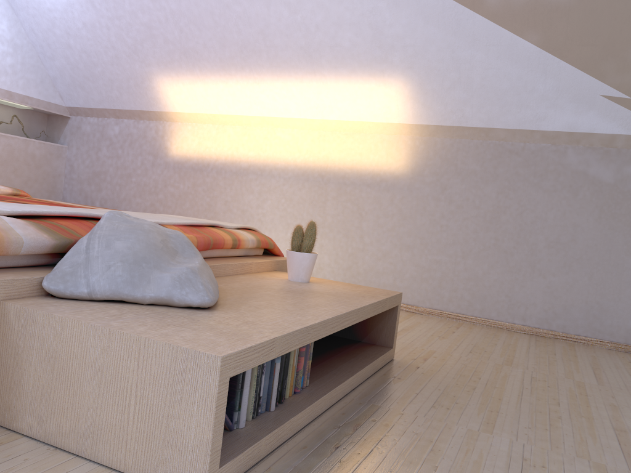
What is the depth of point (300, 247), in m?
2.36
